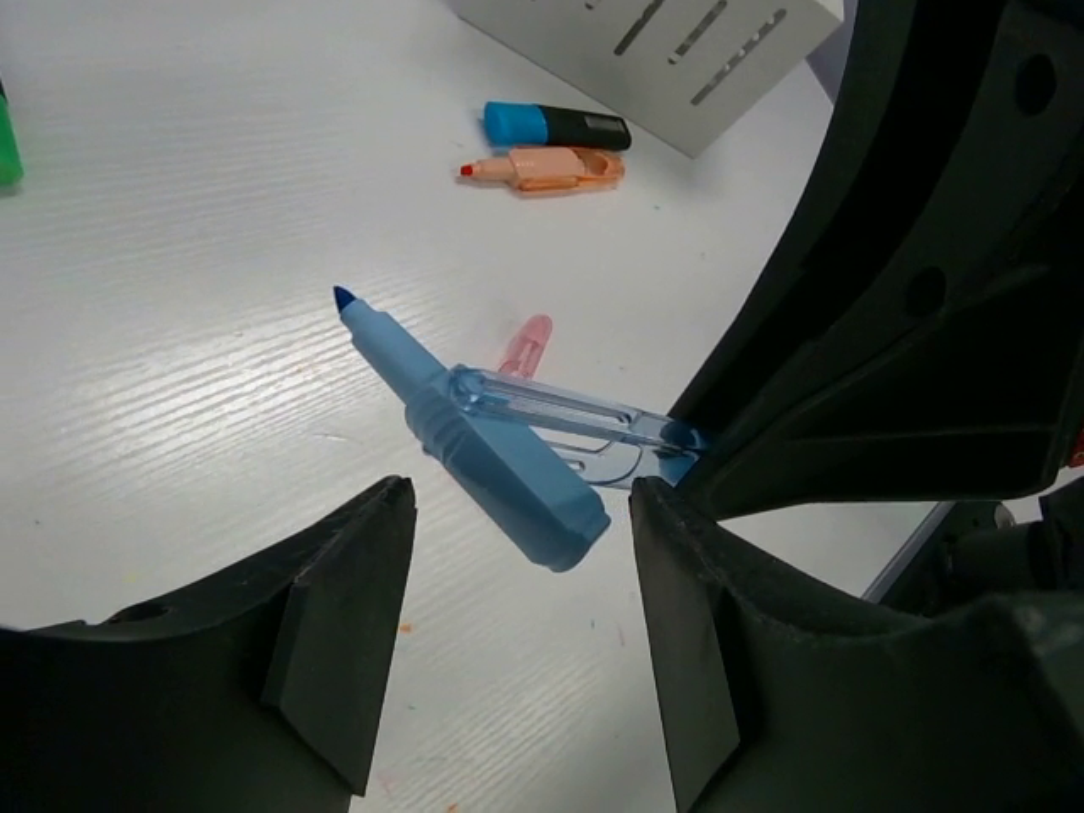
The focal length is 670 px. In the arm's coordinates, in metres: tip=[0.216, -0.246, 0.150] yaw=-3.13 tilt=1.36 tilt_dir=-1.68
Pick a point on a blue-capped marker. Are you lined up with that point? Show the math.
Blue-capped marker: at (502, 464)
Going straight down, the gripper lands at: (520, 488)
Offset right in the image ≈ -0.011 m
Offset up in the image ≈ -0.002 m
Image right, in the arm's axes = (cos(yaw), sin(yaw)) = (cos(-3.13), sin(-3.13)) = (-1.000, -0.012)
Image up, in the arm's axes = (-sin(yaw), cos(yaw)) = (0.012, -1.000)
Move = offset right × image right + offset up × image up = -0.011 × (-1.000, -0.012) + (-0.002) × (0.012, -1.000) = (0.011, 0.002) m
Goal = tip + move = (0.216, -0.246) + (0.011, 0.002) = (0.227, -0.244) m
Distance to move = √(0.011² + 0.002²) = 0.011 m
Lined up (within 0.02 m)? 0.011 < 0.02, so yes
